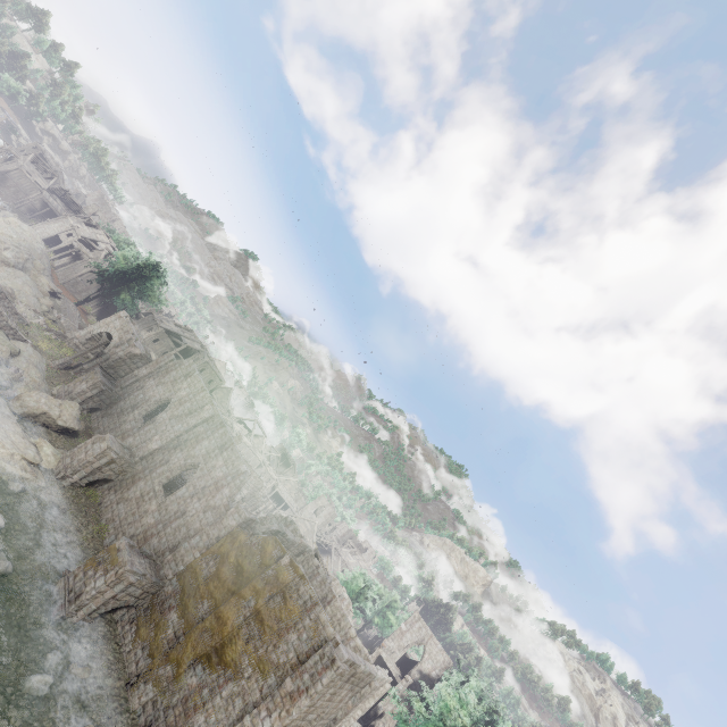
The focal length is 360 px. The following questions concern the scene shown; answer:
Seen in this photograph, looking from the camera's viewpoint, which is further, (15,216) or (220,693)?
(15,216)

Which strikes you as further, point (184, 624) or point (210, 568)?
point (210, 568)

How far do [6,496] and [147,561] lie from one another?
8.55 meters

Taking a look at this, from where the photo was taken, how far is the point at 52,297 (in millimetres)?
46688

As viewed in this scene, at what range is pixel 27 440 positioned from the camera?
24.3 meters

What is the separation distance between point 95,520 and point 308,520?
36643 millimetres

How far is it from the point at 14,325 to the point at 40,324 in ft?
15.0

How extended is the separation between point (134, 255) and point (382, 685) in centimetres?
6237

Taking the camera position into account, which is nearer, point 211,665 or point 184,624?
point 211,665

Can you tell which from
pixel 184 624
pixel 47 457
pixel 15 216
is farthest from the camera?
pixel 15 216

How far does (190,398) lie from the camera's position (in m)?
31.6

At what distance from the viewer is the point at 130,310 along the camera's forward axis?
179 ft

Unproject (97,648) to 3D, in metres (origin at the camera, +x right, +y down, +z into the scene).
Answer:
(-13.48, 14.40, 18.39)

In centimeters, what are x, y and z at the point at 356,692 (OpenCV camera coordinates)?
(-47, 2089, 2309)

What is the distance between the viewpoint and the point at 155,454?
2802 centimetres

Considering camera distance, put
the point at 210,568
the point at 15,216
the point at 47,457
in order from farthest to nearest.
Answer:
the point at 15,216, the point at 47,457, the point at 210,568

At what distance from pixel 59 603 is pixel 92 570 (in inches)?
69.6

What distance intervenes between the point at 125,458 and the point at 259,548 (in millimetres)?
12852

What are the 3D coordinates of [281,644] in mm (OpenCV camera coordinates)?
(-4131, 14103, 18234)

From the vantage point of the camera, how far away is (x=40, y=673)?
1542 centimetres

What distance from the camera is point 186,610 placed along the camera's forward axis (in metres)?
19.9

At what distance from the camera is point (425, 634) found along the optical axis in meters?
41.8

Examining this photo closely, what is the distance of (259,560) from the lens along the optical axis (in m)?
21.0
